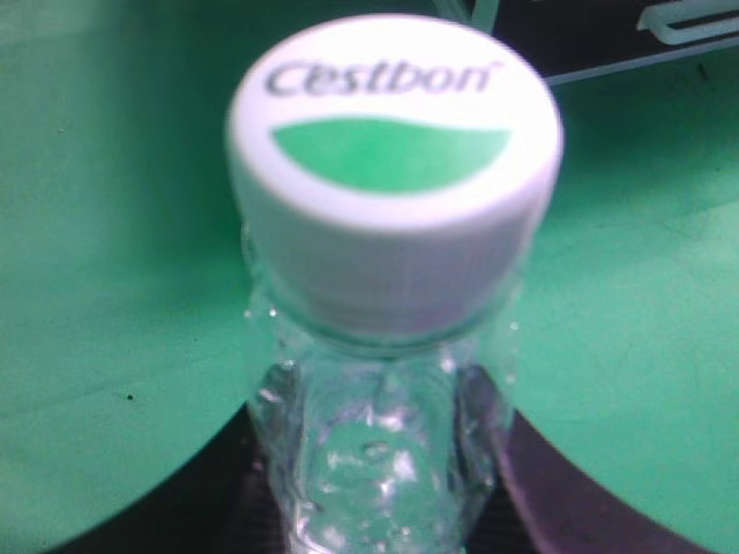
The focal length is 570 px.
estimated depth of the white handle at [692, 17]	44 centimeters
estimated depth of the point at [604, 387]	37 centimeters
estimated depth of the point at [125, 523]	7 centimeters
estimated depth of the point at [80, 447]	34 centimeters
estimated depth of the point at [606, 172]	45 centimeters
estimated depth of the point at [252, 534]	6 centimeters
